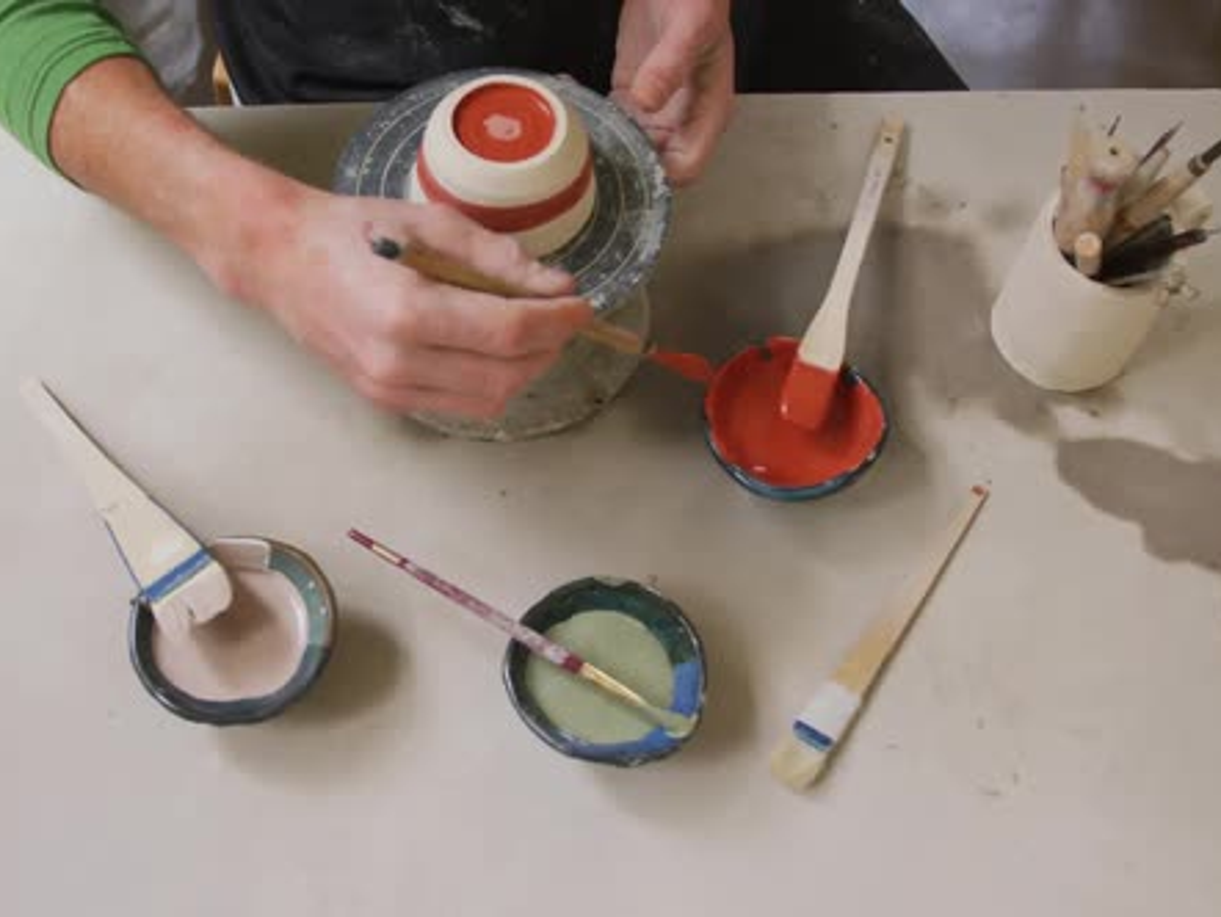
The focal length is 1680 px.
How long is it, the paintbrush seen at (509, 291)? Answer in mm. 178 mm
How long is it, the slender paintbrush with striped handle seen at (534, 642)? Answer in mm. 196 mm
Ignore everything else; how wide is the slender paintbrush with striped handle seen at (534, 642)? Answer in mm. 9 mm
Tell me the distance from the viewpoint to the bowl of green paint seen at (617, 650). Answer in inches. 33.9 in
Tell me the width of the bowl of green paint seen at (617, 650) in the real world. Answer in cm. 9.9 cm
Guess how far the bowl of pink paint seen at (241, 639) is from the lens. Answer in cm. 87.2 cm
